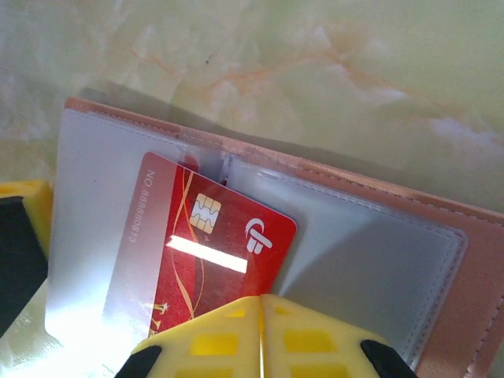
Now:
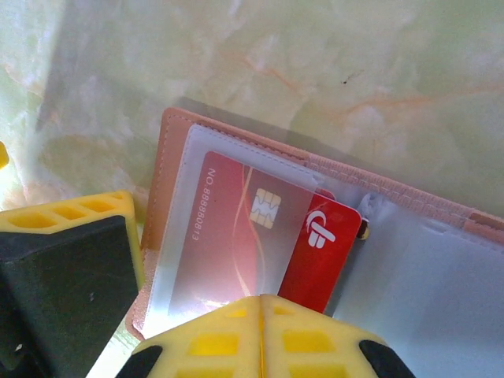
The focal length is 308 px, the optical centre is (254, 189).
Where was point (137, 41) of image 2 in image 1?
[45, 40]
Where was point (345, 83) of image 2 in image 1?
[207, 62]
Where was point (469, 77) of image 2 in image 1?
[294, 48]
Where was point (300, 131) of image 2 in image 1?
[178, 109]
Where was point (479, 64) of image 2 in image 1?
[299, 37]
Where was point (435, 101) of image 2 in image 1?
[273, 70]
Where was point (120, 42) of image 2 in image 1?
[31, 42]
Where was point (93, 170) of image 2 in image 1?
[19, 165]
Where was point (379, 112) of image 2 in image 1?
[234, 85]
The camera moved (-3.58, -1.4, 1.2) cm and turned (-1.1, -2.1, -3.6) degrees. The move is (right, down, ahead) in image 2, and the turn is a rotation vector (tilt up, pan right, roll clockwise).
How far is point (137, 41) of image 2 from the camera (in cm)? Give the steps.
Same point in image 1: (45, 40)
Lens distortion: small
With the camera's turn undone = (45, 40) rotated by (1.1, 2.1, 3.6) degrees = (69, 24)
Parallax in x = 69 - 137 = -68 px
Pixels from centre = 69 - 254 = -185 px
Depth = (focal length · move right - pixels from centre · move ahead) / parallax = (308 · (-3.58) - (-185) · 1.2) / (-68) = (-1102.64 - (-222)) / (-68) = -880.64 / (-68) = 13.0 cm
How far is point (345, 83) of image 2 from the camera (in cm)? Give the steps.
Same point in image 1: (207, 62)
Lens distortion: small
With the camera's turn undone = (207, 62) rotated by (1.1, 2.1, 3.6) degrees = (226, 53)
Parallax in x = 226 - 345 = -119 px
Pixels from centre = 226 - 254 = -28 px
Depth = (focal length · move right - pixels from centre · move ahead) / parallax = (308 · (-3.58) - (-28) · 1.2) / (-119) = (-1102.64 - (-33.6)) / (-119) = -1069.04 / (-119) = 9.0 cm
